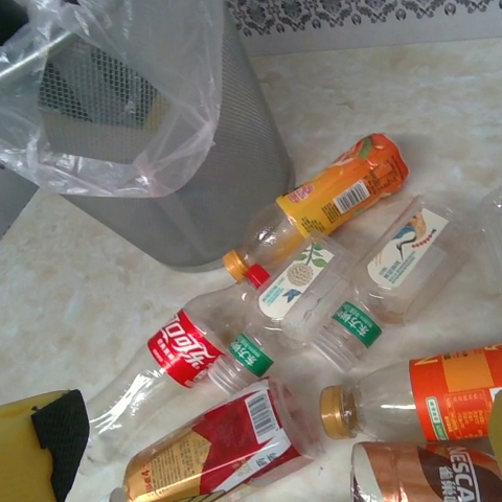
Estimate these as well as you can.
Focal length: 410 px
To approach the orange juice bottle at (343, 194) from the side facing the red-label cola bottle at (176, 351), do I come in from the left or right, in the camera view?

Left

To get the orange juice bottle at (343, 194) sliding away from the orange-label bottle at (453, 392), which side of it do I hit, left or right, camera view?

Right

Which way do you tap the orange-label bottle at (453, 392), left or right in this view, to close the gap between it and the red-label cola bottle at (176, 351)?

Left

